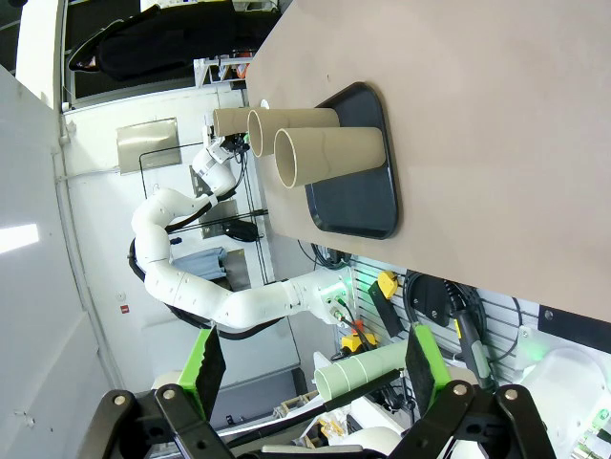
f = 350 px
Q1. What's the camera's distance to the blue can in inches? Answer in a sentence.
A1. No blue can in view, so I can't say.

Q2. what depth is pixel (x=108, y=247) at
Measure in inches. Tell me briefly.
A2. Roughly 151.0 in from the viewpoint.

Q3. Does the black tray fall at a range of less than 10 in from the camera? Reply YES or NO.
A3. NO.

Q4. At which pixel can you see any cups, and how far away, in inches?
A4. (x=325, y=154), 18.4 in

